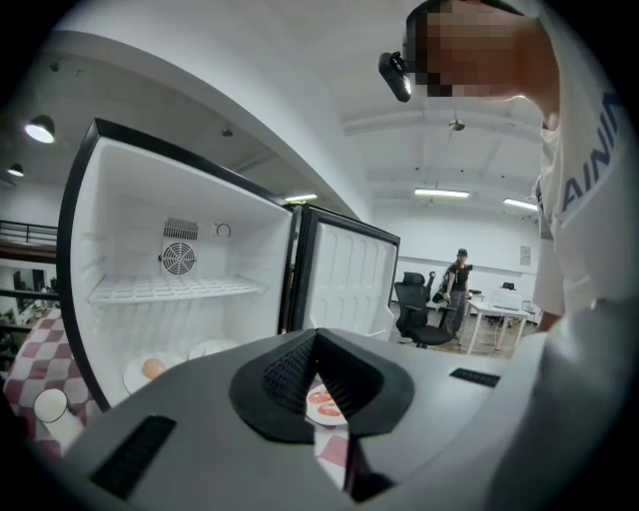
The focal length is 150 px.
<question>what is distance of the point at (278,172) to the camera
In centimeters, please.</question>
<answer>Roughly 331.7 centimeters from the viewpoint.</answer>
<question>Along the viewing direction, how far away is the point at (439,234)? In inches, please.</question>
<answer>Somewhere near 139.0 inches.</answer>
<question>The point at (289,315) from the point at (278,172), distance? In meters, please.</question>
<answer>Estimated: 3.779 meters.</answer>
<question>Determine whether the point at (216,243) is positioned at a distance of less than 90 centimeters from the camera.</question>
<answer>Yep.</answer>
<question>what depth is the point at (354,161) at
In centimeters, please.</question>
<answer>I'd say 278.0 centimeters.</answer>
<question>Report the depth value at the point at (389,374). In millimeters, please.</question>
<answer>Depth: 49 millimeters.</answer>
